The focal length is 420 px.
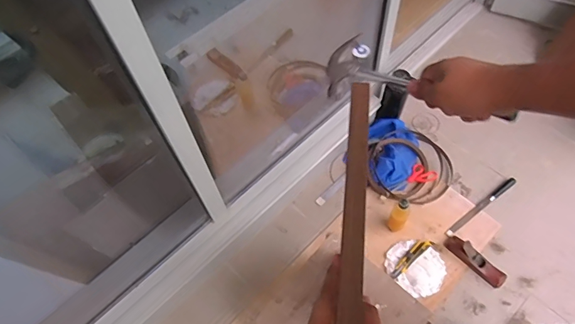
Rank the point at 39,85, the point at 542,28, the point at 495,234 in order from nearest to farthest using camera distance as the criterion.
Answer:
the point at 495,234
the point at 39,85
the point at 542,28

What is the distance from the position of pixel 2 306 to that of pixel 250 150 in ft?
2.858

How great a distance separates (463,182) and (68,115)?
1.306 m

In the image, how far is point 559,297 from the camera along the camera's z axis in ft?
4.006

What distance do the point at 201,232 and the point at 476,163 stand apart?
0.956m

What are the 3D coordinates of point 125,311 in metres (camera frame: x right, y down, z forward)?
(-0.449, 0.414, 1.162)

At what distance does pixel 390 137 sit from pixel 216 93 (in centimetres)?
69.6

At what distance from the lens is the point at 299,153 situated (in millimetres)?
1254

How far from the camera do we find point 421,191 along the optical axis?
4.599ft

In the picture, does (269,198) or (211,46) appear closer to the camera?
(269,198)

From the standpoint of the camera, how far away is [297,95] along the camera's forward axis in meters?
1.607

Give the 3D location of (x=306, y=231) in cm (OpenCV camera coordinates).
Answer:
(6.4, 23.1, 139.6)

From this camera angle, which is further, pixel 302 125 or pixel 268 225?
pixel 302 125

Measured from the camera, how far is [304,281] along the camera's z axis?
1.006 metres

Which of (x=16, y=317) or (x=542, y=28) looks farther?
(x=542, y=28)

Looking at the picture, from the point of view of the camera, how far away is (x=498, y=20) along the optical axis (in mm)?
1657

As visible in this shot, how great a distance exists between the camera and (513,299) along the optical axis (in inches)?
48.32

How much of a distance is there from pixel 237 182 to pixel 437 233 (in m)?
0.698

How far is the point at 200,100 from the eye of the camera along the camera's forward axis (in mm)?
1651

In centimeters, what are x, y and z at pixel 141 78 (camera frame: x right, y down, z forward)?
(-24.3, -13.8, 69.6)

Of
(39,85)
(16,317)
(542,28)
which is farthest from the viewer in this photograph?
(542,28)

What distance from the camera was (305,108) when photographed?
159.7 cm

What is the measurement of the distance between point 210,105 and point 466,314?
1152mm
